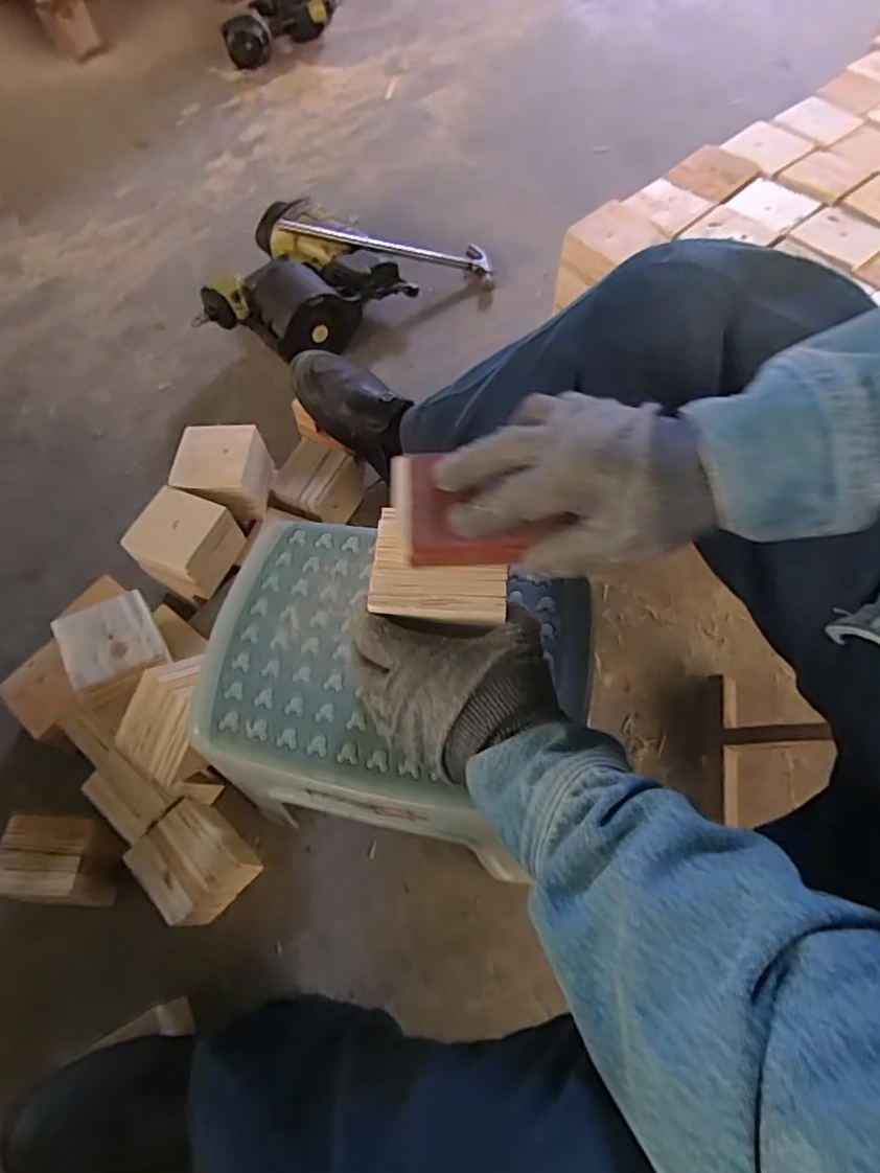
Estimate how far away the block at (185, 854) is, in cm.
68.6
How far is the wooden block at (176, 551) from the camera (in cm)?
77.7
